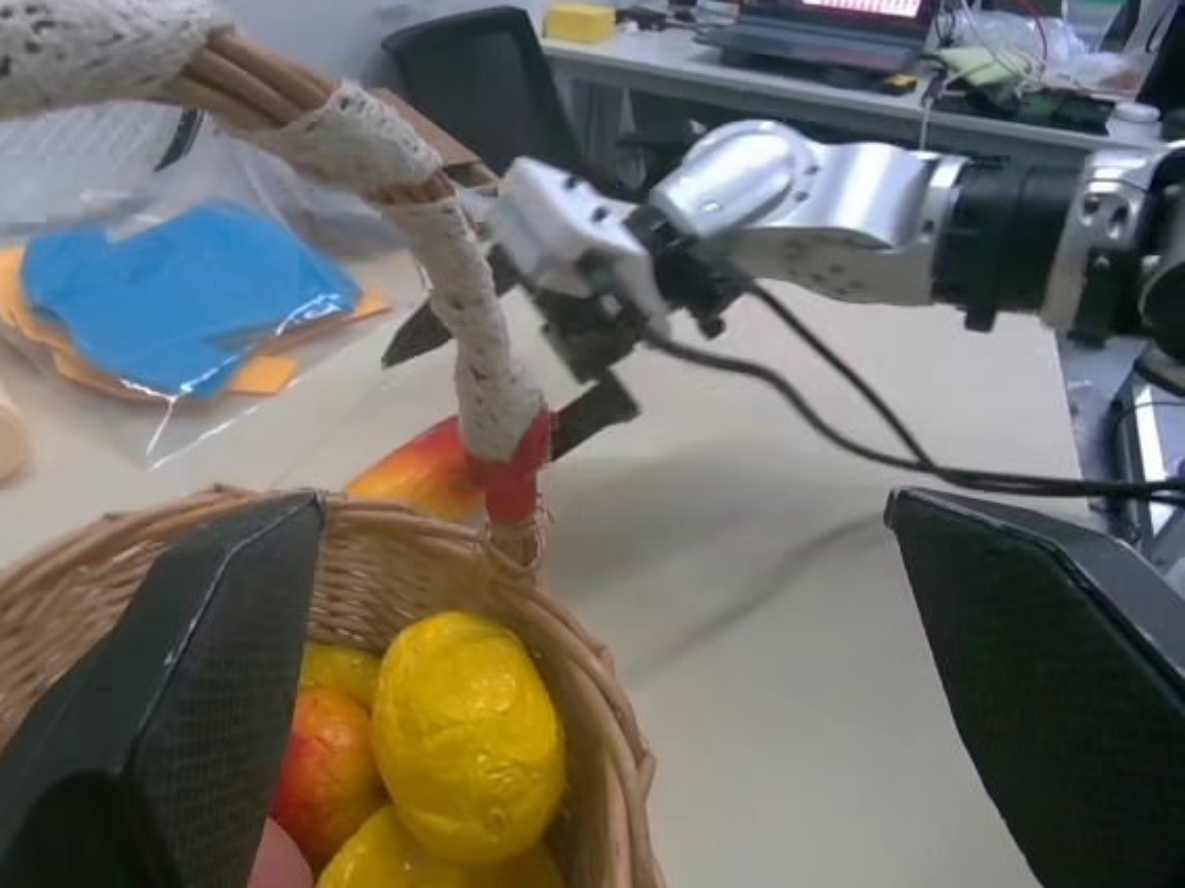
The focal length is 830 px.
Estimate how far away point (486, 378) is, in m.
0.183
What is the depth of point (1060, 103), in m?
1.058
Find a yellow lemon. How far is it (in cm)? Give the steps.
Pixel: (467, 738)
Opposite edges: (411, 627), (522, 850)
Size in the image = sqrt((522 - 411)**2 + (850 - 627)**2) = 249 px
Physical size ~ 6.4 cm
Distance = focal length * physical size / size in the image = 830 * 6.4 / 249 = 21.3 cm
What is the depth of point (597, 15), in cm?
122.1
